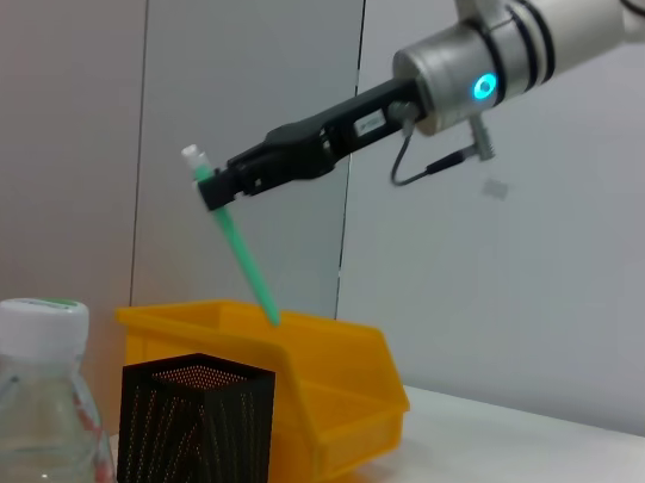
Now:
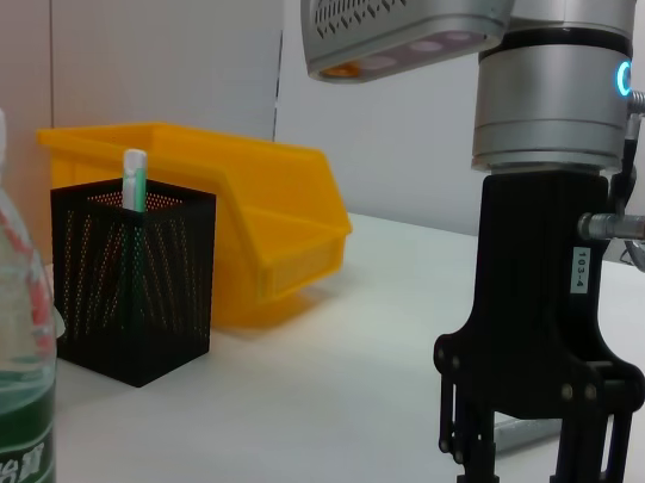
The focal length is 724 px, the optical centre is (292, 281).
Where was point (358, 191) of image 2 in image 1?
[419, 365]
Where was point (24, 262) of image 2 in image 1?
[93, 442]
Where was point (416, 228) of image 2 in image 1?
[479, 404]
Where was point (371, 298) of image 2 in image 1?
[431, 478]
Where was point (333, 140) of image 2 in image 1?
[393, 315]
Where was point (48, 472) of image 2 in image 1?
out of view
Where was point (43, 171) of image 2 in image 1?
[118, 347]
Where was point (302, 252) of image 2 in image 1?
[358, 429]
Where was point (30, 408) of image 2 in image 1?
out of view
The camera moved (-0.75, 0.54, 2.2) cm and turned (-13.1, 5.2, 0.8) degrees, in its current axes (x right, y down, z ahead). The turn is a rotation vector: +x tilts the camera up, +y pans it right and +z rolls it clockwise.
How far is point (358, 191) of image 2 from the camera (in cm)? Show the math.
In image 1: (419, 365)
Lens distortion: small
With the camera's turn undone = (419, 365) rotated by (13.1, -5.2, -0.8) degrees = (352, 197)
Disparity in x = 352 - 358 = -6 px, too small to triangulate
Estimated depth ~ 94.9 cm
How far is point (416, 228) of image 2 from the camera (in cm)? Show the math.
In image 1: (479, 404)
Lens distortion: small
With the camera's turn undone = (479, 404) rotated by (13.1, -5.2, -0.8) degrees = (409, 234)
Disparity in x = 409 - 416 = -7 px, too small to triangulate
Estimated depth ~ 88.8 cm
